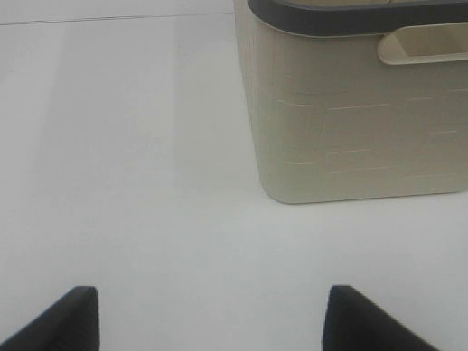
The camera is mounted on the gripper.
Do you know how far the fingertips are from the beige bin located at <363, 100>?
It measures 27.1 centimeters.
